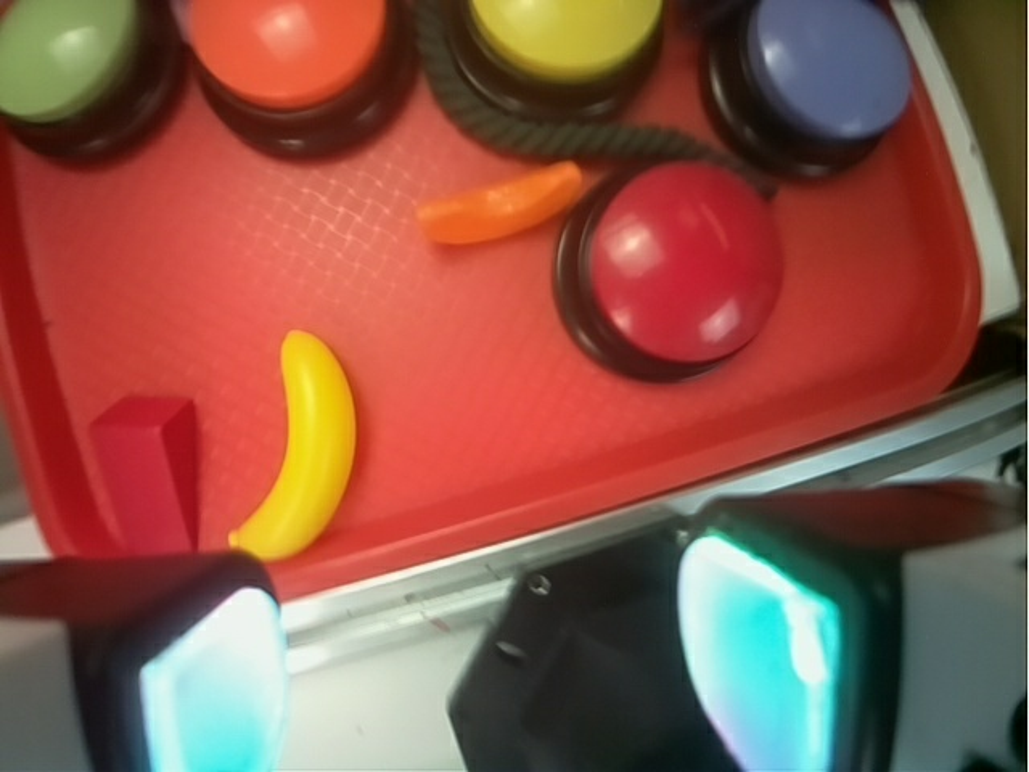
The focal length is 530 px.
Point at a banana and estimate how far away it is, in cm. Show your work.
Position in the image: (295, 513)
Endpoints: (274, 561), (331, 353)
Apparent span = √((331 − 274)² + (561 − 353)²) = 216 px
Actual span ≈ 8.3 cm
Depth = focal length × actual span ÷ apparent span = 530 × 8.3 ÷ 216 = 20.4 cm
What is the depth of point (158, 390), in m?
0.213
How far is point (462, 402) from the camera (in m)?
0.219
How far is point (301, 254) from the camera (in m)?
0.213
